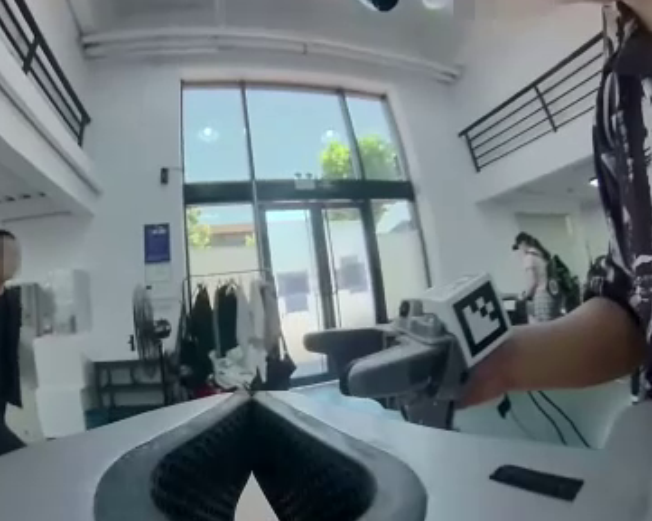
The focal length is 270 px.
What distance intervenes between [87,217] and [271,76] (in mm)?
3722

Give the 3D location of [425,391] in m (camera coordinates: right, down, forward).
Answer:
(0.111, 0.137, 0.284)

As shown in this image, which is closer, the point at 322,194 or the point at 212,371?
the point at 212,371

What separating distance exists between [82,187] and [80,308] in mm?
1434

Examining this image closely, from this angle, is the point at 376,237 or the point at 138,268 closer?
the point at 138,268

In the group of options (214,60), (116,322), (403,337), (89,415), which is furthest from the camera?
(214,60)

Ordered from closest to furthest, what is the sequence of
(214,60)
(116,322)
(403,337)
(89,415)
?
1. (403,337)
2. (89,415)
3. (116,322)
4. (214,60)

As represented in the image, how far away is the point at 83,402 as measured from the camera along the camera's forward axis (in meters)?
1.85

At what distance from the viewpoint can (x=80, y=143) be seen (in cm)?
246.8

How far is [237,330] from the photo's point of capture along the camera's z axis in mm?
2911

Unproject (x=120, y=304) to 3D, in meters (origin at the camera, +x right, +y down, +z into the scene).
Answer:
(-2.391, 0.552, 2.592)

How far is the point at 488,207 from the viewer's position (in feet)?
17.96

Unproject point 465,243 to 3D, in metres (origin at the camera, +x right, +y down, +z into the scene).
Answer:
(2.553, -0.302, 5.034)

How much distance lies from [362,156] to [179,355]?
14.007 ft

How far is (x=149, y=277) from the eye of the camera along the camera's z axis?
2.80 metres

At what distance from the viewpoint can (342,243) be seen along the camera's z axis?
4.37 m

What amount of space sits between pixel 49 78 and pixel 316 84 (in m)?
4.21

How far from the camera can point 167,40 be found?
115.25 inches

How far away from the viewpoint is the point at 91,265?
2.50 m

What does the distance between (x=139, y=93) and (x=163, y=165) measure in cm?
136.8

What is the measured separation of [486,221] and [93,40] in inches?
294.19

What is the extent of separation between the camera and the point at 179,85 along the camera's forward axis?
331.8cm

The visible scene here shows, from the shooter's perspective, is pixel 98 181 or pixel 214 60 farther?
pixel 214 60
